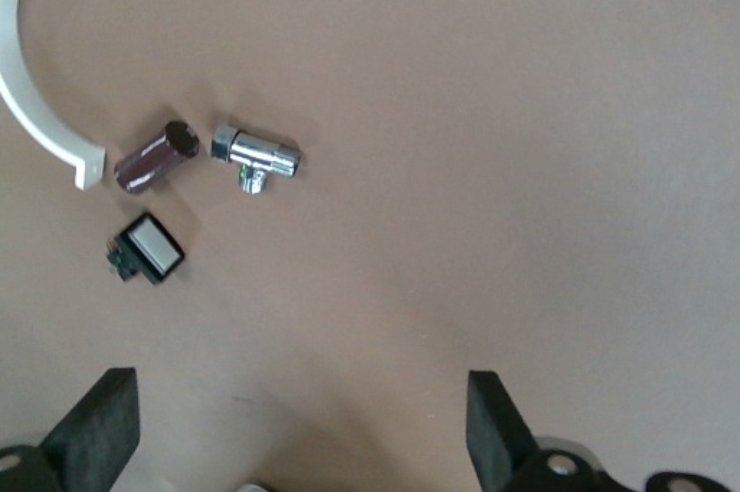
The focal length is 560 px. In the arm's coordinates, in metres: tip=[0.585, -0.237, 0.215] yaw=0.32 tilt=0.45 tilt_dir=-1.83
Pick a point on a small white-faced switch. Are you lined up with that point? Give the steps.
Small white-faced switch: pixel (146, 249)
Going straight down, the gripper lands at: (407, 138)
Gap right in the image ≈ -0.192 m
Gap up in the image ≈ -0.097 m
Image right, in the arm's axes = (cos(yaw), sin(yaw)) = (cos(0.32), sin(0.32)) = (0.949, 0.315)
Image up, in the arm's axes = (-sin(yaw), cos(yaw)) = (-0.315, 0.949)
Move = gap right × image right + gap up × image up = -0.192 × (0.949, 0.315) + (-0.097) × (-0.315, 0.949) = (-0.152, -0.153) m
Goal = tip + move = (0.585, -0.237) + (-0.152, -0.153) = (0.433, -0.390) m
Distance to move = √((-0.152)² + (-0.153)²) = 0.216 m
Lined up (within 0.02 m)? 0.216 ≥ 0.02, so no
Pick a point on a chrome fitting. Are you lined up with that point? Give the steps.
Chrome fitting: pixel (255, 151)
Going straight down, the gripper lands at: (407, 138)
Gap right in the image ≈ -0.097 m
Gap up in the image ≈ -0.010 m
Image right, in the arm's axes = (cos(yaw), sin(yaw)) = (cos(0.32), sin(0.32)) = (0.949, 0.315)
Image up, in the arm's axes = (-sin(yaw), cos(yaw)) = (-0.315, 0.949)
Move = gap right × image right + gap up × image up = -0.097 × (0.949, 0.315) + (-0.010) × (-0.315, 0.949) = (-0.089, -0.040) m
Goal = tip + move = (0.585, -0.237) + (-0.089, -0.040) = (0.496, -0.277) m
Distance to move = √((-0.089)² + (-0.040)²) = 0.098 m
Lined up (within 0.02 m)? 0.098 ≥ 0.02, so no
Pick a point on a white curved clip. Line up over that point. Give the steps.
White curved clip: pixel (3, 49)
Going straight down, the gripper lands at: (407, 138)
Gap right in the image ≈ -0.284 m
Gap up in the image ≈ 0.050 m
Image right, in the arm's axes = (cos(yaw), sin(yaw)) = (cos(0.32), sin(0.32)) = (0.949, 0.315)
Image up, in the arm's axes = (-sin(yaw), cos(yaw)) = (-0.315, 0.949)
Move = gap right × image right + gap up × image up = -0.284 × (0.949, 0.315) + 0.050 × (-0.315, 0.949) = (-0.285, -0.042) m
Goal = tip + move = (0.585, -0.237) + (-0.285, -0.042) = (0.300, -0.279) m
Distance to move = √((-0.285)² + (-0.042)²) = 0.288 m
Lined up to begin with (within 0.02 m)? 0.288 ≥ 0.02, so no
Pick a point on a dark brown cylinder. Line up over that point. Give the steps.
Dark brown cylinder: pixel (154, 154)
Going straight down, the gripper lands at: (407, 138)
Gap right in the image ≈ -0.169 m
Gap up in the image ≈ -0.016 m
Image right, in the arm's axes = (cos(yaw), sin(yaw)) = (cos(0.32), sin(0.32)) = (0.949, 0.315)
Image up, in the arm's axes = (-sin(yaw), cos(yaw)) = (-0.315, 0.949)
Move = gap right × image right + gap up × image up = -0.169 × (0.949, 0.315) + (-0.016) × (-0.315, 0.949) = (-0.155, -0.068) m
Goal = tip + move = (0.585, -0.237) + (-0.155, -0.068) = (0.430, -0.305) m
Distance to move = √((-0.155)² + (-0.068)²) = 0.169 m
Lined up to begin with (within 0.02 m)? 0.169 ≥ 0.02, so no
